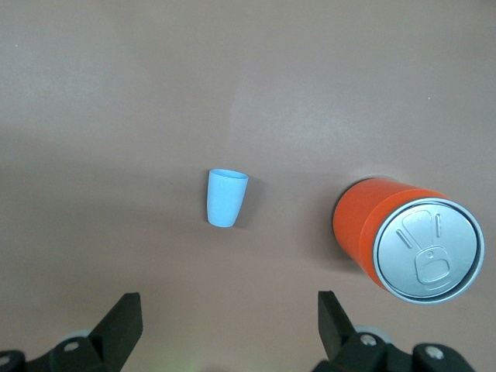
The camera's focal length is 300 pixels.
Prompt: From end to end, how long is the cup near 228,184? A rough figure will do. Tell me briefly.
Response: 122mm.

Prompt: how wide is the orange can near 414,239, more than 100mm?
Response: Yes.

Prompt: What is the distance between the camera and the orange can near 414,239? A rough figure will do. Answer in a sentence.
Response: The depth is 443mm.

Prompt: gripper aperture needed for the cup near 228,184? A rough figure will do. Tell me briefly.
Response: About 69mm.

